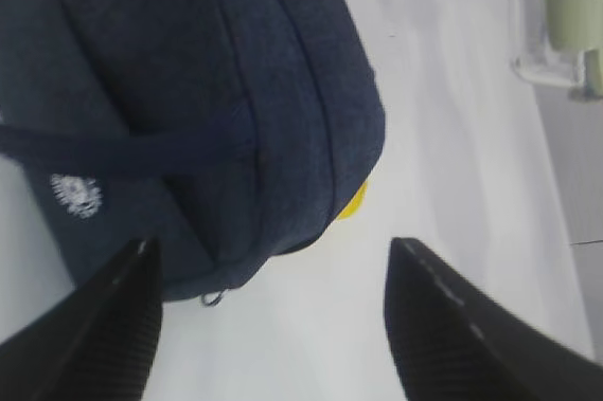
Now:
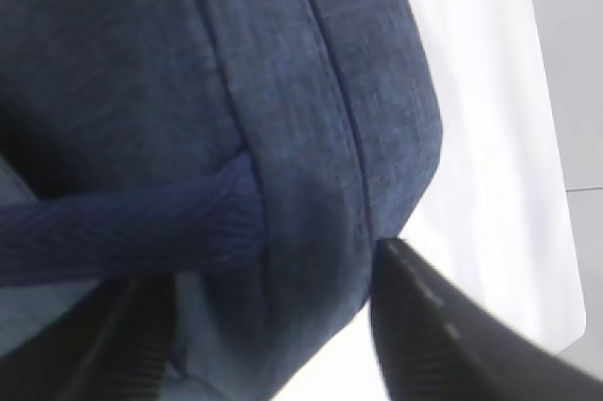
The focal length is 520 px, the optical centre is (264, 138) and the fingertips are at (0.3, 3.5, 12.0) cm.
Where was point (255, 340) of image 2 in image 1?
[250, 198]
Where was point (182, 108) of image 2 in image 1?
[215, 79]
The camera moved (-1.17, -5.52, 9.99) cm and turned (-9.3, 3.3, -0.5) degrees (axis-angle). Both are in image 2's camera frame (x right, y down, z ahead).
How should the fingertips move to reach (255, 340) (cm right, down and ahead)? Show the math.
Match in image 1: (250, 198)
Lens distortion: small
Without the rotation = (250, 198) rotated by (9.3, -3.3, 0.5) degrees = (220, 113)
Disparity in y = 113 - 340 = -227 px
Pixels from centre = 113 - 138 = -25 px
Depth = (focal length × move down - pixels from centre × move ahead) / disparity = (520 × (-5.52) - (-25) × 9.99) / (-227) = (-2870.4 - (-249.75)) / (-227) = -2620.65 / (-227) = 11.5 cm
Right of the camera = (x - centre x) × depth / focal length = (255 - 264) × 11.5 / 520 = -0.2 cm
Down from the camera = (y - centre y) × depth / focal length = (340 - 138) × 11.5 / 520 = 4.5 cm
Offset = (right, down, depth) - fingertips = (-0.2, 4.5, 11.5) - (0.3, 3.5, 12.0) = (-0.5, 1.0, -0.5) cm
Is that point where the fingertips would close? yes
